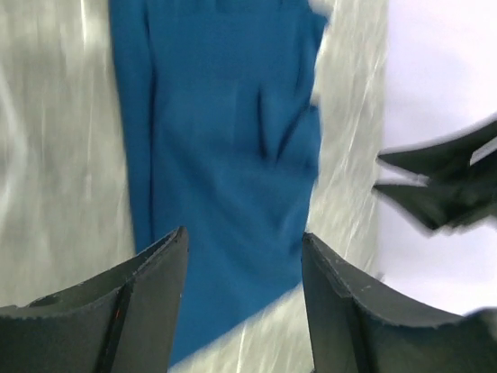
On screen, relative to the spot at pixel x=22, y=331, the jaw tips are higher.
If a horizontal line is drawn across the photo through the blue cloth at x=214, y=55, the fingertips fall below it.
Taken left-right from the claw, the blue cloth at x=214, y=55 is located 1.3 inches left.
